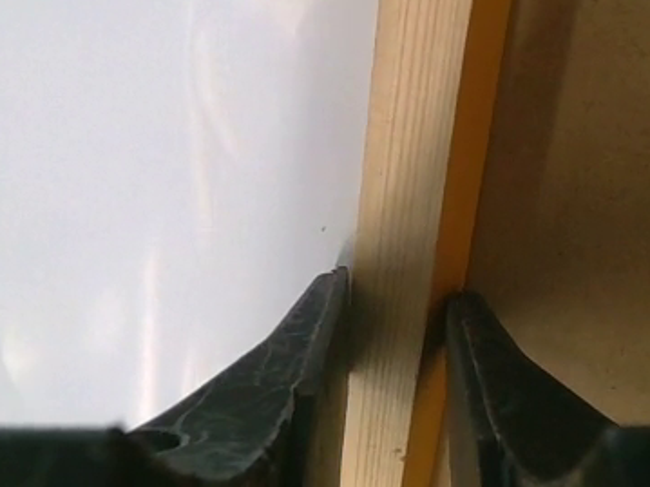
depth check: point <321, 321> vs point <410, 276>, which is farther point <410, 276>
In this photo, does point <515, 426> lie less than 200 mm from the point the shot was taken from? yes
Point <344, 303> or point <147, 382>: which one is farther away from the camera? point <147, 382>
Looking at this photo, what's the depth of point <296, 254>? 177 mm
Tell me the distance between the camera and point <491, 279>. 154 mm
distance from point <491, 279> to point <296, 254>? 46 mm
What distance is there between point <515, 426> and point <410, 276>? 68 mm
